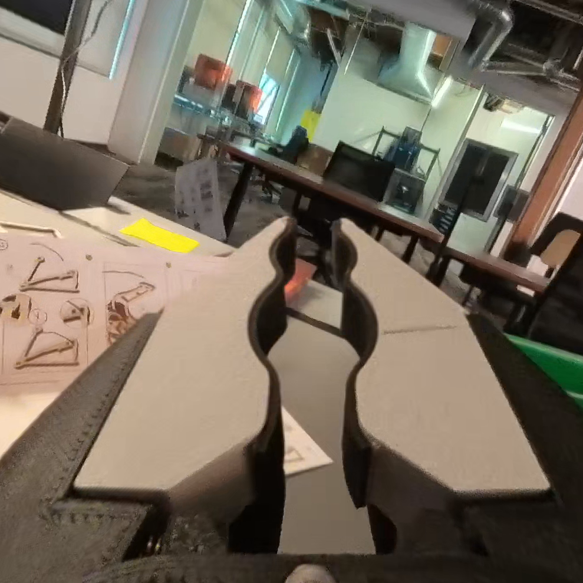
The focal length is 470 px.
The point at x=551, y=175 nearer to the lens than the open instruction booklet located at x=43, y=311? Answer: nope
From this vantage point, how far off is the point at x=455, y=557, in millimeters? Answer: 55mm
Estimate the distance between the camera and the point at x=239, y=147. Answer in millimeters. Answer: 2449mm
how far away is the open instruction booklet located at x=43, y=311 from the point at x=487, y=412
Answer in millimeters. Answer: 247mm
